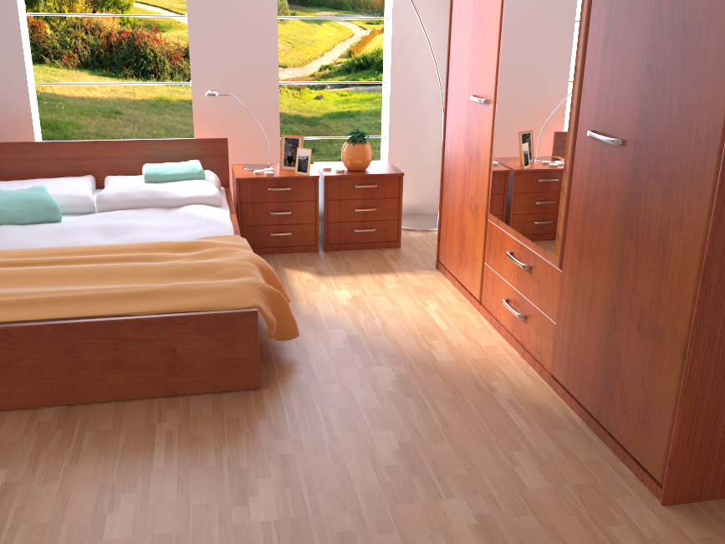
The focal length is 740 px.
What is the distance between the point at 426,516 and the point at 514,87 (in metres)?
1.62

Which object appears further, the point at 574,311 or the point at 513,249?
the point at 513,249

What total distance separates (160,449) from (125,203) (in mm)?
1753

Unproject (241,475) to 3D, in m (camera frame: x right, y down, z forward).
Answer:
(-0.34, 0.58, 2.09)

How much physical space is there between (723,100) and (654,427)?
877 mm

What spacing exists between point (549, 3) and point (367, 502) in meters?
1.70

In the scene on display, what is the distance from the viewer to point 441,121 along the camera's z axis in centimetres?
471

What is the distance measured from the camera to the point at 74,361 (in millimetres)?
2401

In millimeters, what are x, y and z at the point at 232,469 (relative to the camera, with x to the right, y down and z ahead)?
(-374, 568, 2121)

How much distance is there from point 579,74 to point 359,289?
5.09 feet

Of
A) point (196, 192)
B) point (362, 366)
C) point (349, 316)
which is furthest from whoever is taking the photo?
point (196, 192)

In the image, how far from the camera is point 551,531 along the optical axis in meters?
1.89

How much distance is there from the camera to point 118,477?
2.07m

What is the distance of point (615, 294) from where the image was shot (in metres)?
2.18

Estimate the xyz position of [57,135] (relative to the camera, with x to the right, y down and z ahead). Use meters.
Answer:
(-2.53, -1.13, 6.13)

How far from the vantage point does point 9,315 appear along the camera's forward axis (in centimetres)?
237

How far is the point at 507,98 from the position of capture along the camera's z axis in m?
2.85

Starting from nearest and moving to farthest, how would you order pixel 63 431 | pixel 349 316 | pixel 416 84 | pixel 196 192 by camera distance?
pixel 63 431, pixel 349 316, pixel 196 192, pixel 416 84

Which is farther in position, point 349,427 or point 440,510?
point 349,427

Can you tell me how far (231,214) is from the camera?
12.2ft

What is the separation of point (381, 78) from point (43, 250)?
405 centimetres

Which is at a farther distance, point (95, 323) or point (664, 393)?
point (95, 323)

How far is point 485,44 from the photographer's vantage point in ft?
10.0
